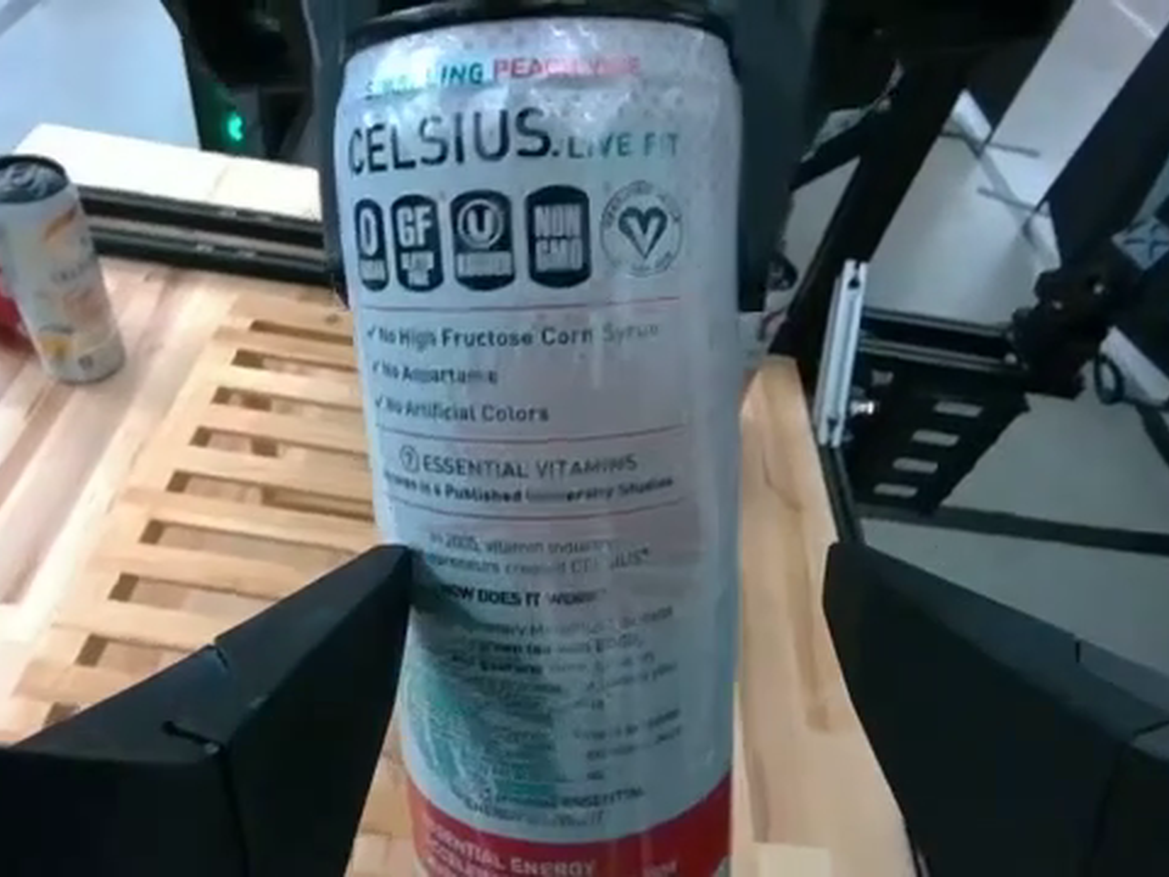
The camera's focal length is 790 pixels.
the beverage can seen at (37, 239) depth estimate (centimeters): 49.5
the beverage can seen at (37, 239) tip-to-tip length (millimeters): 158
